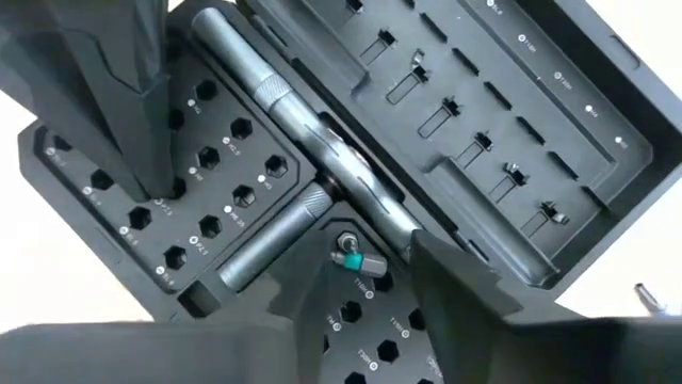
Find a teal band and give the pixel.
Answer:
[348,256]

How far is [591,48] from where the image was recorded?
139 millimetres

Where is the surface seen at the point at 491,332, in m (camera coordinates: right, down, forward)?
(0.027, 0.025, 0.062)

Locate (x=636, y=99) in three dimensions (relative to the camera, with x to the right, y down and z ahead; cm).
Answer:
(12.0, -3.8, 13.9)

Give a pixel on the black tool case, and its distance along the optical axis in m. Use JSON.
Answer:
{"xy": [501, 117], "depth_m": 0.140}

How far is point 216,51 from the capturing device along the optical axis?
0.402ft

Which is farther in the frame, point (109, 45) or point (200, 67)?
point (200, 67)

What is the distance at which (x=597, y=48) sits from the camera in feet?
0.453

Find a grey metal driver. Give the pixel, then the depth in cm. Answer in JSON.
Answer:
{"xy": [278, 96], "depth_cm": 12.3}

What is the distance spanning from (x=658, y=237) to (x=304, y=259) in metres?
0.150

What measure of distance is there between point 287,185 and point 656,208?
0.493 feet

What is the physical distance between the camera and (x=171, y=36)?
12.4cm

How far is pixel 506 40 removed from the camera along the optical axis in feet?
0.468

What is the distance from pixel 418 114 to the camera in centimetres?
13.8

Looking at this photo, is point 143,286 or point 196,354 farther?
point 143,286

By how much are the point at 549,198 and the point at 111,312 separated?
19.0 centimetres

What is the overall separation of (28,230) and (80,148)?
69 millimetres

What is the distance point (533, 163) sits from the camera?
0.139 meters

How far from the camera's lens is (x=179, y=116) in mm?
125

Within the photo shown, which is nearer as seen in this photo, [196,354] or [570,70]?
[196,354]
